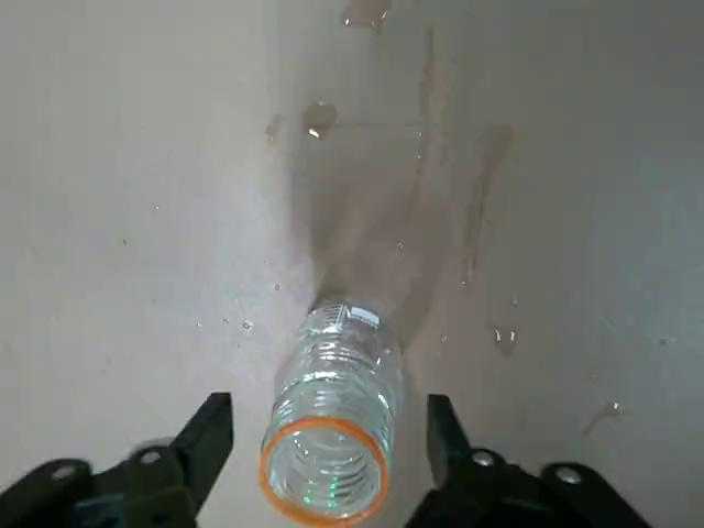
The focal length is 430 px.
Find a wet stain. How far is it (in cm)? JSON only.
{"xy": [497, 138], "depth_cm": 19.8}
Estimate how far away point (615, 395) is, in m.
0.230
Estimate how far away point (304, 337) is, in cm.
22.4
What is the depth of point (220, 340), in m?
0.237
